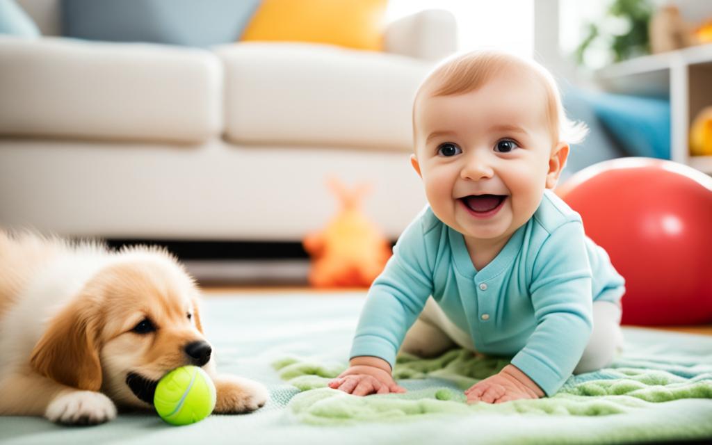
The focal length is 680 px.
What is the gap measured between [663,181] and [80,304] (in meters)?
1.33

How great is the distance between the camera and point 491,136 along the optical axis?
93cm

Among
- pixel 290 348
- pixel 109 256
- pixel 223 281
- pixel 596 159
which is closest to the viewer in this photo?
pixel 109 256

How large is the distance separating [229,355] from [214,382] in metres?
0.35

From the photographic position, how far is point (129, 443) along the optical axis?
2.25 ft

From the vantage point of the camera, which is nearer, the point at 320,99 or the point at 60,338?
the point at 60,338

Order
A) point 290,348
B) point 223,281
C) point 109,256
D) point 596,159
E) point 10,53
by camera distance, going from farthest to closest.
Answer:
point 596,159
point 223,281
point 10,53
point 290,348
point 109,256

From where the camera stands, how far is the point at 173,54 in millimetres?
2291

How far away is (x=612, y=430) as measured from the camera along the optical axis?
0.71m

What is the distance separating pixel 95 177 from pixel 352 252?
0.93m

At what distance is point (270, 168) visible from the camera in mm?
2432

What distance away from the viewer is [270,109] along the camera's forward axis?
94.0 inches

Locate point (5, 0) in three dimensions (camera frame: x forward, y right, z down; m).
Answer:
(2.57, -1.32, -0.84)

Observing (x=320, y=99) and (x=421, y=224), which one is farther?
(x=320, y=99)

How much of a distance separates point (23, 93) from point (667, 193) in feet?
6.17

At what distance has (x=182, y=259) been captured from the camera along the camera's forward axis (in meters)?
2.88

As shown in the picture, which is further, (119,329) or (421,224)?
(421,224)

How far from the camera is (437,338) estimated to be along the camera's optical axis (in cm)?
125

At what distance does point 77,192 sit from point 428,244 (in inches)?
62.1

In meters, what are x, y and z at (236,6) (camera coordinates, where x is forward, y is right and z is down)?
(3.27, -0.58, -1.04)

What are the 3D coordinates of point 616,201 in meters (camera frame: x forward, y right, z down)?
(1.59, 0.61, -0.05)

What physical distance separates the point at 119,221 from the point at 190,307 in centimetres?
148

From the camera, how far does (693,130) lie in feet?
10.7
